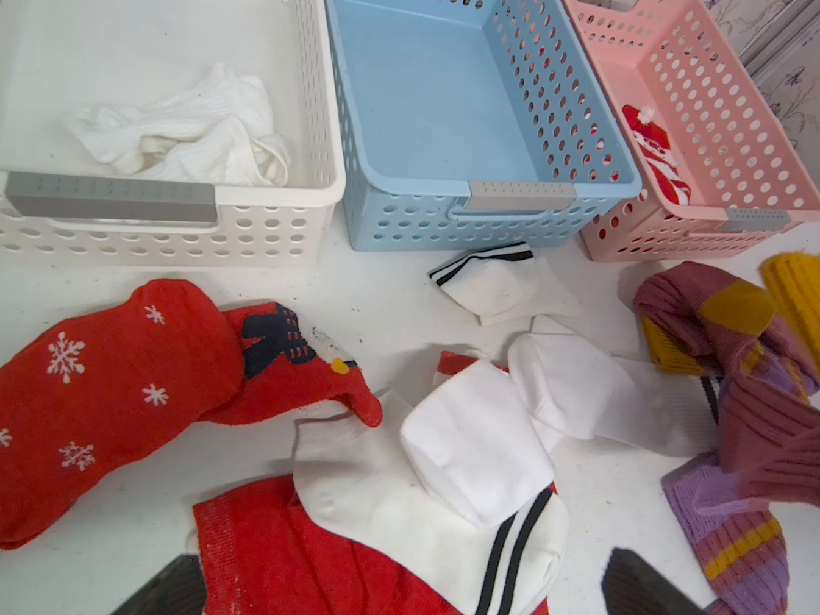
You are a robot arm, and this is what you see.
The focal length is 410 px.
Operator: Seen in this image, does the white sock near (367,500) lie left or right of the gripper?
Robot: left
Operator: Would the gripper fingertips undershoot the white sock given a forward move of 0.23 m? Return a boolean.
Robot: false
